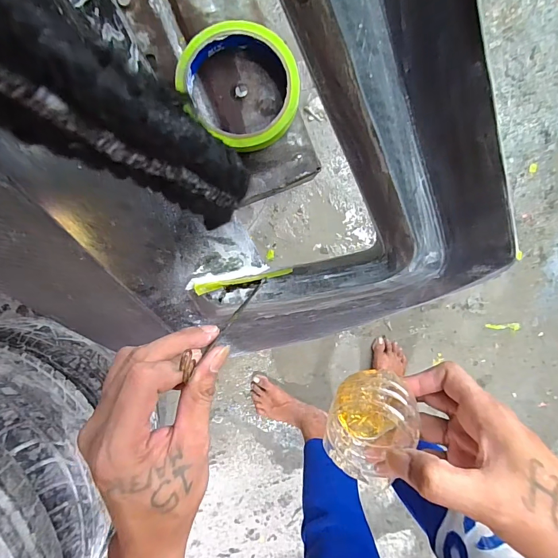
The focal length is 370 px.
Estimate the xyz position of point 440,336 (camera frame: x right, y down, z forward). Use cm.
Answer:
(45.3, 16.1, 103.9)

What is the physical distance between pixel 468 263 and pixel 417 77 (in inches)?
6.13

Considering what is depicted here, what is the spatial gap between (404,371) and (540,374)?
1.273ft

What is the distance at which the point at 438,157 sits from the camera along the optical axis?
0.22m

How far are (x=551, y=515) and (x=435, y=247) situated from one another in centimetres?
16.9

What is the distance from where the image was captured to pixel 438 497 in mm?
195

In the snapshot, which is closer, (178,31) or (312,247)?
(178,31)

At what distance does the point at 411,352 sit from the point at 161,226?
3.009 feet

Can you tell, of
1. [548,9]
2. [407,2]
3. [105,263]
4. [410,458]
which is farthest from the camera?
[548,9]

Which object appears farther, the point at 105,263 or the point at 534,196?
the point at 534,196

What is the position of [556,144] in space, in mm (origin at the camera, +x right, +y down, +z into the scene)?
(748, -363, 995)

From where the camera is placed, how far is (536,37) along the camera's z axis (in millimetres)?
965

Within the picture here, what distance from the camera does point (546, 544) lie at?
0.610 ft

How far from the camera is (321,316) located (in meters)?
0.38

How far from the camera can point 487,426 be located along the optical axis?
0.22m

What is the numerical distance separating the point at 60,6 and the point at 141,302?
0.718ft

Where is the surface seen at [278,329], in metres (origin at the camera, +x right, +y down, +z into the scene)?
(-0.001, 0.056, 0.410)

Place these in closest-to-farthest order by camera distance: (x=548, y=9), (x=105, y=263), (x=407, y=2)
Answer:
(x=407, y=2) < (x=105, y=263) < (x=548, y=9)

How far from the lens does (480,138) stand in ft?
0.65

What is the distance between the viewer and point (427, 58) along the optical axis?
0.18 meters

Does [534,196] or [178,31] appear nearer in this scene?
[178,31]

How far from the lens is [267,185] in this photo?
0.31 m

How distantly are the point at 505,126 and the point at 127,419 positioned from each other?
1.15 metres
